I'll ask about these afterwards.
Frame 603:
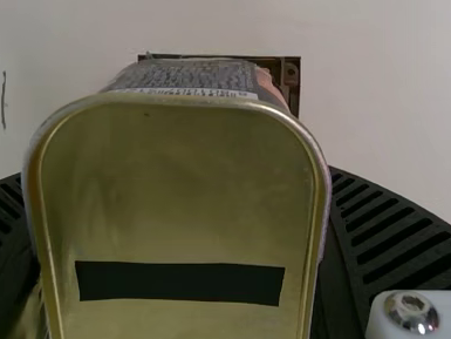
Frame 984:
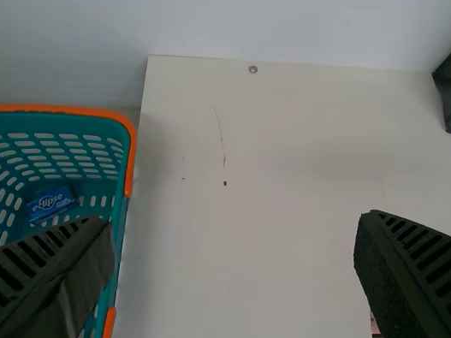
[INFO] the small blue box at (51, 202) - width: 1.7 in.
